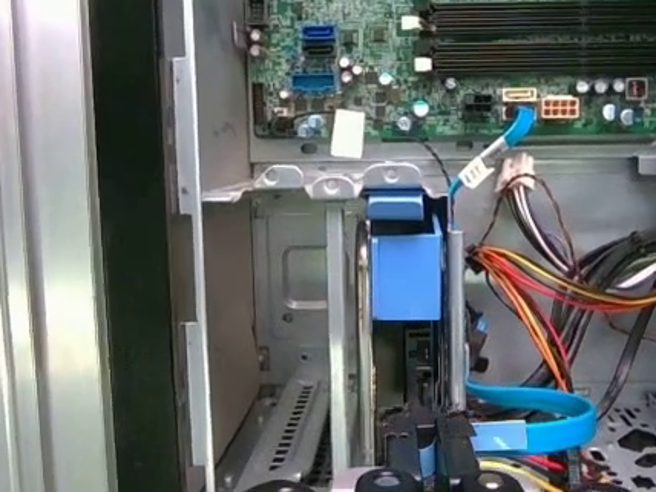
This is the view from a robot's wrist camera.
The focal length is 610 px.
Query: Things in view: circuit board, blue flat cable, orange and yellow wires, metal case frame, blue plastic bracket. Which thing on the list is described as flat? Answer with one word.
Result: Cable
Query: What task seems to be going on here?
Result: A robot or hand-held gripper seems to be working on the parts inside an open desktop computer, near its drive bay.
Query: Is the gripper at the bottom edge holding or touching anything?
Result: The black gripper fingers are down by the drive bay at the bottom of the photo, but it isn't clear whether they are gripping anything.
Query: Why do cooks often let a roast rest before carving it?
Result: Resting lets the juices settle back through the meat, so less runs out when it is cut.
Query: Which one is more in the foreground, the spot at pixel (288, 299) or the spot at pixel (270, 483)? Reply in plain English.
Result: Closer: the spot at pixel (270, 483)
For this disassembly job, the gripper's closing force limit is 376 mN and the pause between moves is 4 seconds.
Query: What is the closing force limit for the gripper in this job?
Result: The gripper's closing force limit is 376 mN.
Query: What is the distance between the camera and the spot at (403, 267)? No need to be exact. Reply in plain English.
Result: Around 7 in.
